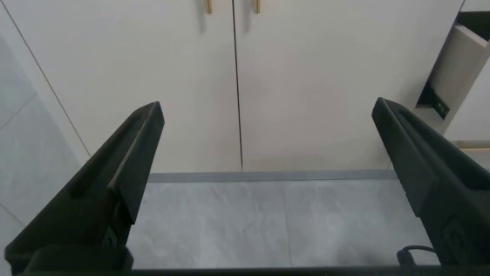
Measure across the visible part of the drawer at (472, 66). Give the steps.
Actual size ~ 24.4 cm
Endpoints: (472, 12), (472, 140)
Size in the image = 140 - 12 = 128 px
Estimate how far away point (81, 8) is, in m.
0.47
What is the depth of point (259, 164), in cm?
75.4
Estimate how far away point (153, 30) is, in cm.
50.2
